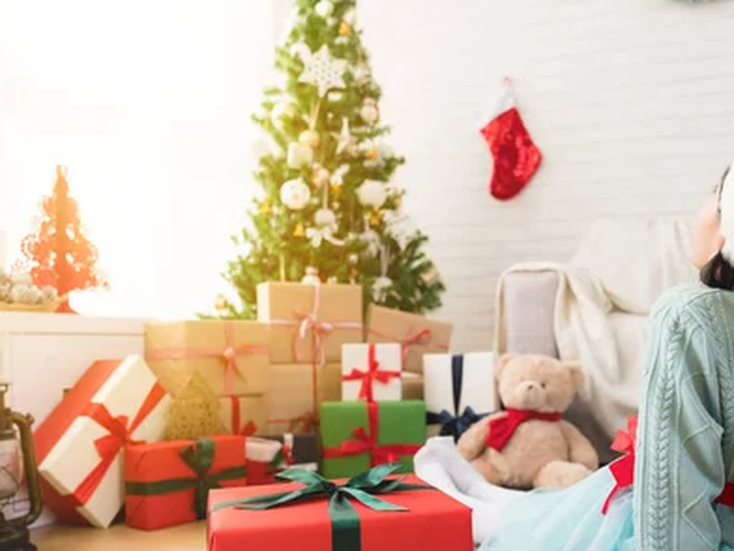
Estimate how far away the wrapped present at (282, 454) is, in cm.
213.5
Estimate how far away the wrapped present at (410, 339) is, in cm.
286.7
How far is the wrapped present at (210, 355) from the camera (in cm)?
220.1
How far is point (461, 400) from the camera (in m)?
2.453
